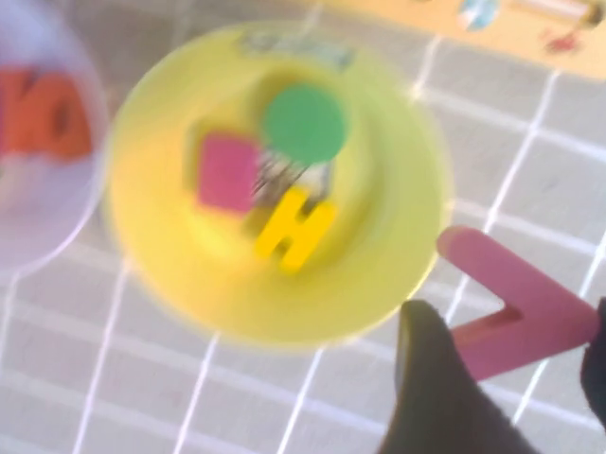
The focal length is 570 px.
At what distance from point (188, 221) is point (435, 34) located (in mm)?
126

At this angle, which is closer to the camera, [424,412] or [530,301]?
[424,412]

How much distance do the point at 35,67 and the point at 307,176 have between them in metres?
0.12

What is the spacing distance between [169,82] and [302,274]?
9.8 centimetres

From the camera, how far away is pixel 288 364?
0.27 metres

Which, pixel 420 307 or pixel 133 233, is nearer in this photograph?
pixel 420 307

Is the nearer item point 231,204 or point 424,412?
point 424,412

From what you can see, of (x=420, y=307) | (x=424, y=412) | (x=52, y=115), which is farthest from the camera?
(x=52, y=115)

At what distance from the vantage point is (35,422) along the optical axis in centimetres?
29.1

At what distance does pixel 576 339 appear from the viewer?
0.378 feet

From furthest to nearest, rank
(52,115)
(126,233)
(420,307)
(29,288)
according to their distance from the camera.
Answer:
1. (29,288)
2. (52,115)
3. (126,233)
4. (420,307)

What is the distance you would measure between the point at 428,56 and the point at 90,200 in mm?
141

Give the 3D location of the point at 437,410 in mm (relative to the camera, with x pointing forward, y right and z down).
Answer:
(74, 18, 23)

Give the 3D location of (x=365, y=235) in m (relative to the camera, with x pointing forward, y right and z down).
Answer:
(0.244, 0.030, 0.001)

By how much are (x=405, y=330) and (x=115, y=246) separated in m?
0.19

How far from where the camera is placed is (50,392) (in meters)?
0.28

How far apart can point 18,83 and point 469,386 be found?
0.726 ft

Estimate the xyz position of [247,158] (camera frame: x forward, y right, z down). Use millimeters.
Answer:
(232, -19, -31)

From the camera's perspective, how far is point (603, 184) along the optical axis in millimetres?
238

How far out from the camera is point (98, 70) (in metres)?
0.24

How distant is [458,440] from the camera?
0.07 metres

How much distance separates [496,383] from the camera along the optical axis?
0.27 meters

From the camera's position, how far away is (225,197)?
237mm
